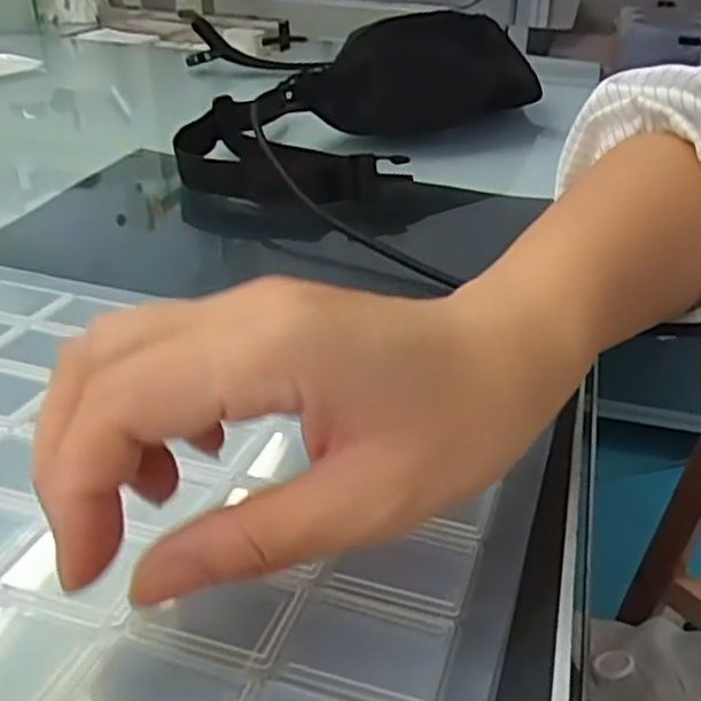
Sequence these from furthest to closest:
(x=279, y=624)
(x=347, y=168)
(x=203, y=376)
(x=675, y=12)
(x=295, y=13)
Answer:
(x=675, y=12)
(x=295, y=13)
(x=347, y=168)
(x=279, y=624)
(x=203, y=376)

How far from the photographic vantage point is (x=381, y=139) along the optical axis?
59.8 centimetres

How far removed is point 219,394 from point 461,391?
0.059 m

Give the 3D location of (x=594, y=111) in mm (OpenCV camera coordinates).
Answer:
(108, -106, 324)

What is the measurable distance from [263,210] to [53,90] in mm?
776

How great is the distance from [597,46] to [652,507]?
1286 millimetres

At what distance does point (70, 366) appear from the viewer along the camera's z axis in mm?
182

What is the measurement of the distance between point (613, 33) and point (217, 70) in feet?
3.900

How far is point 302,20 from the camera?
3.867 feet

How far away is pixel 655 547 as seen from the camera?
741 mm

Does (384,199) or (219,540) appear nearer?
(219,540)

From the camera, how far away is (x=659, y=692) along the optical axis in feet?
1.106

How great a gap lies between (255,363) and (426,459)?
0.156 ft

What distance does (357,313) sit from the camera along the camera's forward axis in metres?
0.180

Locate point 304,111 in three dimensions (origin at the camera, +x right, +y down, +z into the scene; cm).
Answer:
(-3.4, -18.1, 57.9)

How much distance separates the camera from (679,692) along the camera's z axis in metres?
0.335

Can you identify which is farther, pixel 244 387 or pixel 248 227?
pixel 248 227

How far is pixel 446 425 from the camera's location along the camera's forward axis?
0.605 feet

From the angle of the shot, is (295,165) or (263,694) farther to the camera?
(295,165)

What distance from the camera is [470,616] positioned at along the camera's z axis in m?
0.207

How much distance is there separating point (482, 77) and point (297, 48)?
0.475 m

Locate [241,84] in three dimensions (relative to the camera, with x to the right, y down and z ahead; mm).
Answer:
(-118, -294, 850)

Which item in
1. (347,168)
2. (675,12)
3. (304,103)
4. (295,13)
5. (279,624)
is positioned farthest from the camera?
(675,12)
